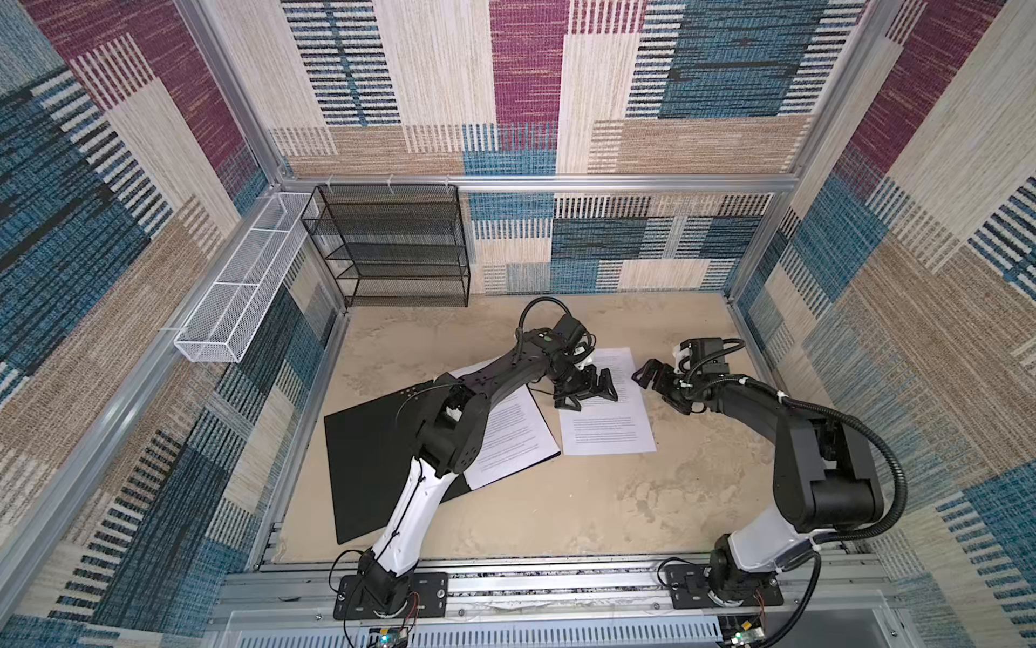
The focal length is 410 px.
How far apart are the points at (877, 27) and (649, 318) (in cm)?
72.7
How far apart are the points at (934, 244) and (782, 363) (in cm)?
46.0
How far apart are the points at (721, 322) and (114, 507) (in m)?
1.316
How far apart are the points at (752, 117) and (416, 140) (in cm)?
72.7
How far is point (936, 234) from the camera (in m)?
0.647
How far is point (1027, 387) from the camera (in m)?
0.538
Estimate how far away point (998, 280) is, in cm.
56.6
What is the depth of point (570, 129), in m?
0.886
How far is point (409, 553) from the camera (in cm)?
65.2
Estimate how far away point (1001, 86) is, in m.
0.556
